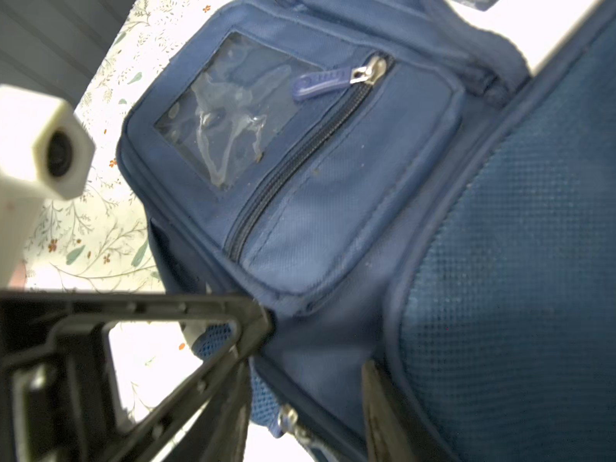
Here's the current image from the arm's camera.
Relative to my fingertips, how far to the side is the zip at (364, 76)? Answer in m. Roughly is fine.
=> 0.03 m right.
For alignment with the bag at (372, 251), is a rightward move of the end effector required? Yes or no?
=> Yes.
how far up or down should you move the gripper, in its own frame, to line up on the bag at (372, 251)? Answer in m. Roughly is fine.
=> 0.03 m up.
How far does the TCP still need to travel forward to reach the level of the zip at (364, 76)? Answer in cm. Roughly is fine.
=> 8 cm.
